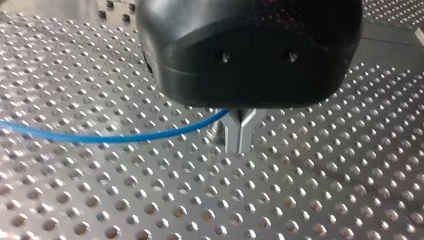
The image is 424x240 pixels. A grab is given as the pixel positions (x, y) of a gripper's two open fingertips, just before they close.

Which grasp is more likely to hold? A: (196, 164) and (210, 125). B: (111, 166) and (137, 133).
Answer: B

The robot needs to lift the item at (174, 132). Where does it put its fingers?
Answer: [[116, 174], [150, 127]]

